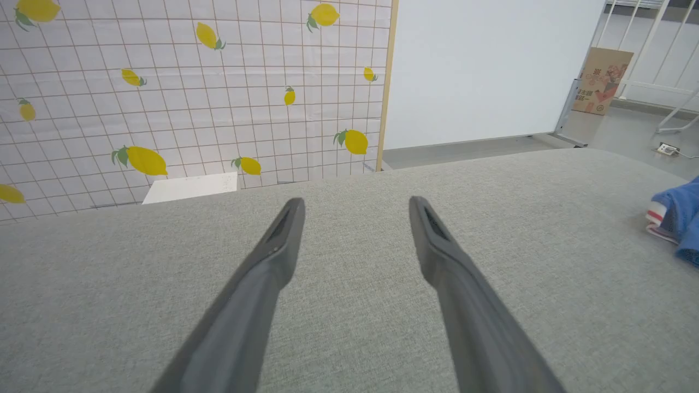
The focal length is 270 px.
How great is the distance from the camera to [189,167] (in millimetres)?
716

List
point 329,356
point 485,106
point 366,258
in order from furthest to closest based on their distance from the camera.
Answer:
point 485,106 > point 366,258 > point 329,356

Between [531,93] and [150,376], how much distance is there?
1514mm

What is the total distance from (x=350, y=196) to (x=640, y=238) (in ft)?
0.98

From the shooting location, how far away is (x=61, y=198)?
0.65 meters

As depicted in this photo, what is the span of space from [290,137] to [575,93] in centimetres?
140.5

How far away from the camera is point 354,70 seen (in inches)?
28.42

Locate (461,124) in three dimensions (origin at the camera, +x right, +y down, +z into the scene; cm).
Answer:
(49.6, -27.7, 116.2)

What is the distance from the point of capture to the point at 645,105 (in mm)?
2285

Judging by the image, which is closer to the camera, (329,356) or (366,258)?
(329,356)

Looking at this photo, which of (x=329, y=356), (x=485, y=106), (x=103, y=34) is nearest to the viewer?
(x=329, y=356)

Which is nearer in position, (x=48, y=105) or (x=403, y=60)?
(x=48, y=105)

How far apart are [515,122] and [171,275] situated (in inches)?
57.47

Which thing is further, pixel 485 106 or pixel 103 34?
pixel 485 106

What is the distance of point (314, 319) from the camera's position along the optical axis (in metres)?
0.17

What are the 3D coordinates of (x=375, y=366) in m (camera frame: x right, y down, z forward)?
(0.016, 0.098, 0.147)

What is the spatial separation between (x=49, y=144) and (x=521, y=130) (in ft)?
5.56

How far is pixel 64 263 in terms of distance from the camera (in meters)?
0.20

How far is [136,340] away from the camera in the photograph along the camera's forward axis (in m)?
0.15

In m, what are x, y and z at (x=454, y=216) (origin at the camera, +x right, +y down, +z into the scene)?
(0.109, 0.029, 0.273)

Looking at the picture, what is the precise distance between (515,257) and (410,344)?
0.13 metres

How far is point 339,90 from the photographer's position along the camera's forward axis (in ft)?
2.42

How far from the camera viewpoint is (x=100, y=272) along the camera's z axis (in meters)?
0.20
